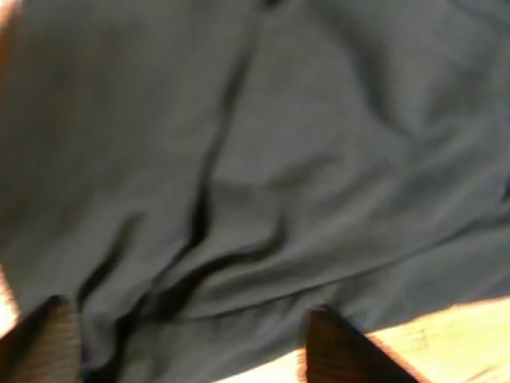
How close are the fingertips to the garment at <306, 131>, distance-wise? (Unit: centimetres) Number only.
12.7
